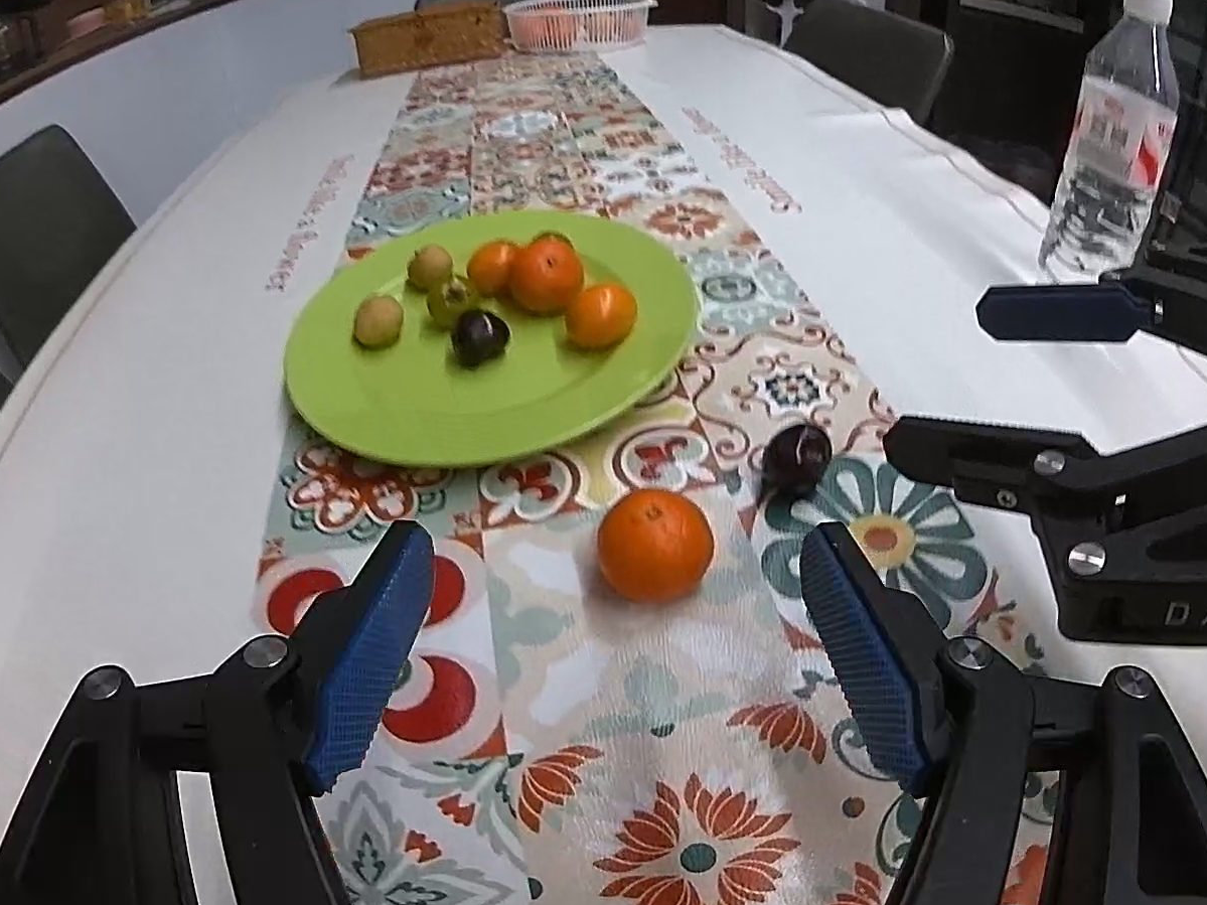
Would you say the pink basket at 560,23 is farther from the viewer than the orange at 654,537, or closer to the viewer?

Farther.

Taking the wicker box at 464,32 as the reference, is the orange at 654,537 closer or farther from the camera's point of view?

Closer.

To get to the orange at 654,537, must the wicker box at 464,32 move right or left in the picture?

Right.

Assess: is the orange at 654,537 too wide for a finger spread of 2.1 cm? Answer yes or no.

Yes.

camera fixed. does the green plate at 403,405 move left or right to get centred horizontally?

Right.

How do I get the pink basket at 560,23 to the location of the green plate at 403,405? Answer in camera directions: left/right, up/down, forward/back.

Left: 0.7 cm / down: 58.5 cm / back: 62.3 cm.

